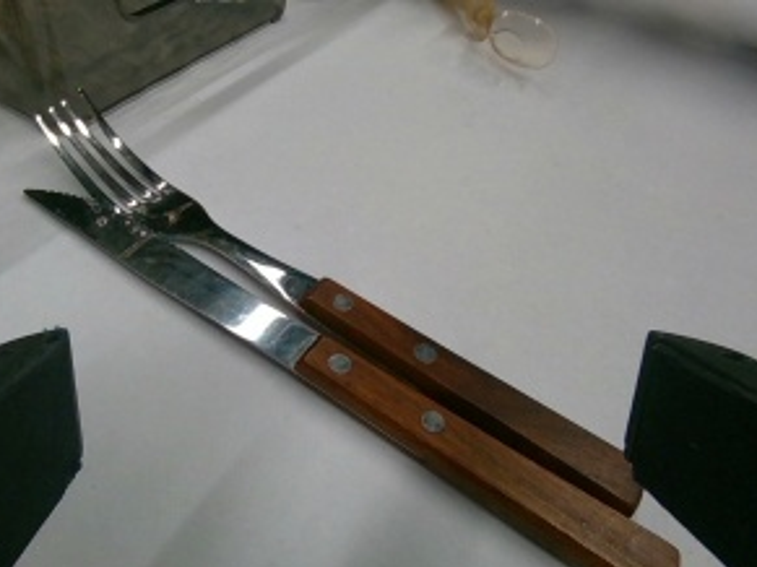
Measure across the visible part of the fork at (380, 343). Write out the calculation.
Real size ≈ 21.8 cm
Edge pixels: (40, 115), (630, 511)
Size in the image = sqrt((630 - 40)^2 + (511 - 115)^2) = 711 px
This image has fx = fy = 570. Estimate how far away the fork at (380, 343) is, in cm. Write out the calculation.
Depth = focal length * real size / size in the image = 570 * 21.8 / 711 = 17.5 cm
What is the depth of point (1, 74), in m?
0.197
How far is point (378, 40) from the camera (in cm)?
28.7
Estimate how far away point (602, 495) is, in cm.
13.5
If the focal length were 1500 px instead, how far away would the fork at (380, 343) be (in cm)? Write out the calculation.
Depth = focal length * real size / size in the image = 1500 * 21.8 / 711 = 46.0 cm
